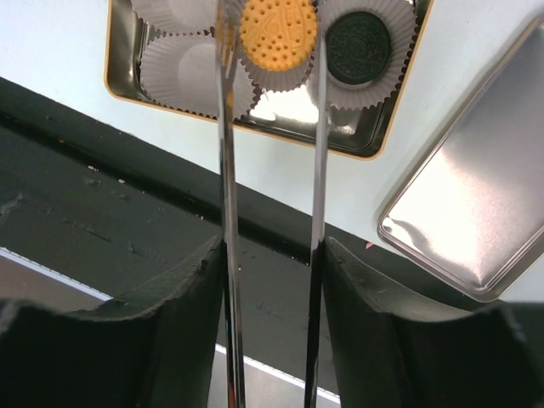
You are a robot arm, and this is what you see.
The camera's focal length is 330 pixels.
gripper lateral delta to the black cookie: 5.6 cm to the right
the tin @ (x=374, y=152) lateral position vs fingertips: 6.5 cm to the right
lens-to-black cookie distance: 22.1 cm
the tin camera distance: 21.4 cm
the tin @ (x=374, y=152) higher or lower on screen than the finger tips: higher
